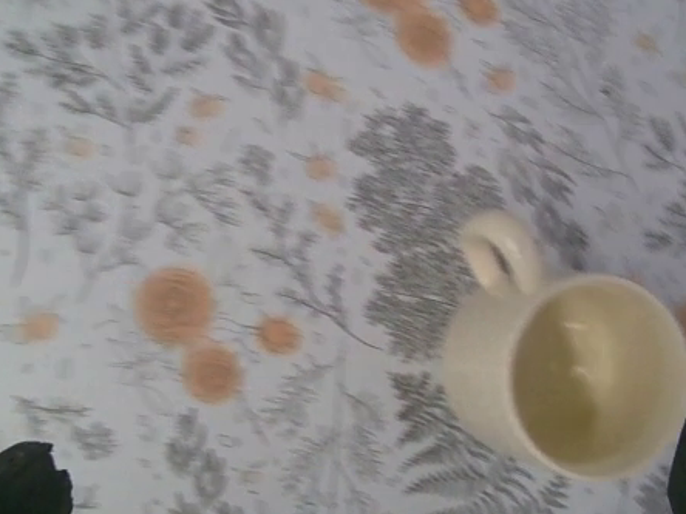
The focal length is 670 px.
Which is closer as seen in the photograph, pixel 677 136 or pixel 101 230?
pixel 101 230

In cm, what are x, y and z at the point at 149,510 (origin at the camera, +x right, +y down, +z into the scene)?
(-9.7, 12.7, 34.0)

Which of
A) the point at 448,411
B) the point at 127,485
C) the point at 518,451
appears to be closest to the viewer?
the point at 518,451

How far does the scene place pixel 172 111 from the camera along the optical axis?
35.4 centimetres

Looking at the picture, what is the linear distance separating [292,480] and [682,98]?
0.32 m

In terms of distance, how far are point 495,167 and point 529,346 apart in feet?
0.34

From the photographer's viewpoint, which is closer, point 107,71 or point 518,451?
point 518,451

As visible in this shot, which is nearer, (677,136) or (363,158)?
(363,158)

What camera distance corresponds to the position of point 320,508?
35.1 centimetres

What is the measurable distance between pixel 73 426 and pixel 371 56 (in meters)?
0.25

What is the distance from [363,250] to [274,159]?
0.07 meters

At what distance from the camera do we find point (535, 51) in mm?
384

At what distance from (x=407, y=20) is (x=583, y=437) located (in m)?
0.25

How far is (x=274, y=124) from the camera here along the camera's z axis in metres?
0.36

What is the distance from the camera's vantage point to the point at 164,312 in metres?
0.35

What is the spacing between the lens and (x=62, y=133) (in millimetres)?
346

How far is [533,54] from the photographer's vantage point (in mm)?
384

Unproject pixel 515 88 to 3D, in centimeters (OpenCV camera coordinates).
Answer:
(10.1, -9.9, 38.1)

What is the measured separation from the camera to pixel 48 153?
345 millimetres

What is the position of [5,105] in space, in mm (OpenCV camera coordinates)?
(-172, -78, 343)

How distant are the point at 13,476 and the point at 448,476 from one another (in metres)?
0.31

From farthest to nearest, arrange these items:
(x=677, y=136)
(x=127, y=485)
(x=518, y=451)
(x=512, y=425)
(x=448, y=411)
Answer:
(x=677, y=136), (x=448, y=411), (x=127, y=485), (x=518, y=451), (x=512, y=425)

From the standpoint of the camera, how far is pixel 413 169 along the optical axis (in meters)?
0.37
